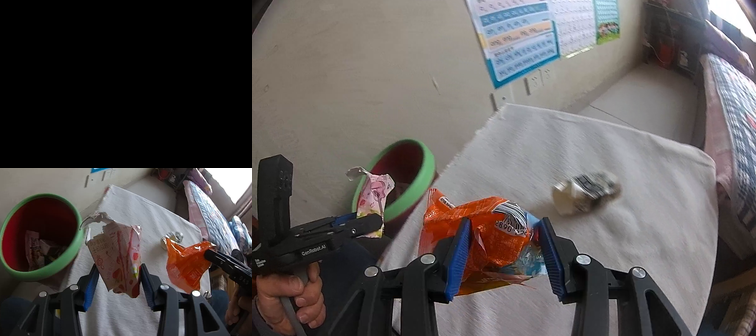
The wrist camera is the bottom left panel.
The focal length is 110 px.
Quick check: width of the torn pink wrapper @ (119,257) (cm)? A rough figure will do. Don't use digits.
Five centimetres.
For this image, determine the depth of the torn pink wrapper @ (119,257). (Unit: cm) A rough figure will do. Don't use digits.
Eleven centimetres.
